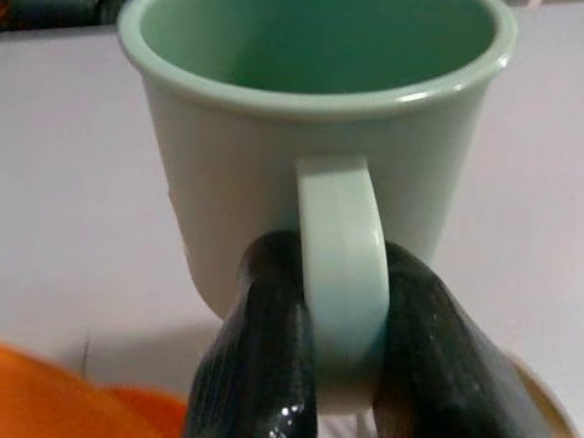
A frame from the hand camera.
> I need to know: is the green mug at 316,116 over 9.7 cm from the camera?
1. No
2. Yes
1
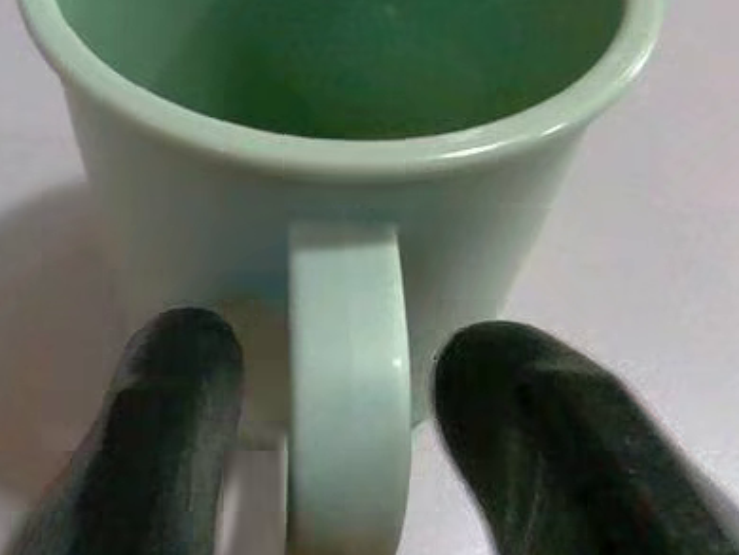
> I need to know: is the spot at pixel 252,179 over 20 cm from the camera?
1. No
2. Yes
1
